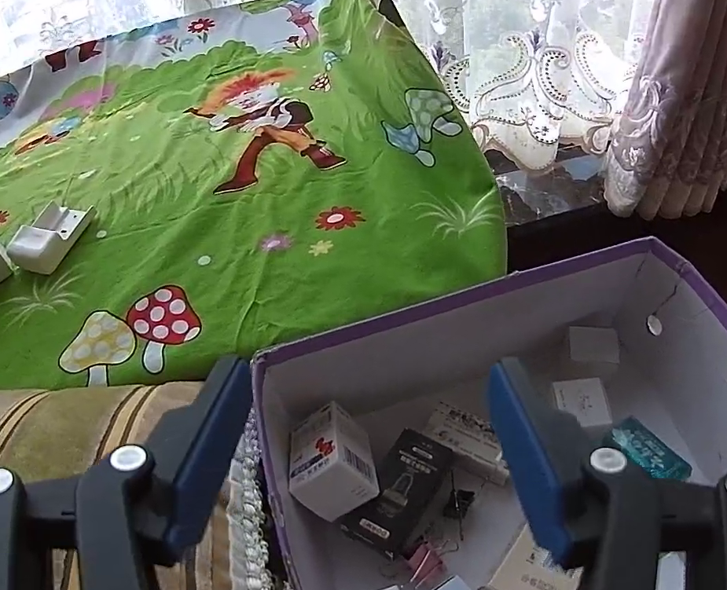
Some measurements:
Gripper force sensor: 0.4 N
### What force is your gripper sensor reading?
0.4 N

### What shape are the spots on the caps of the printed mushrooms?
Round

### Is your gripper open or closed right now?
Your gripper is open.

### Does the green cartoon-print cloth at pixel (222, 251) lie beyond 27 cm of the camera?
Yes.

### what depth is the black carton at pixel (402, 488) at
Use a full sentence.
The depth at the black carton at pixel (402, 488) is 29.7 cm.

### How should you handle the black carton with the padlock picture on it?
Grip its sides gently, without crushing it

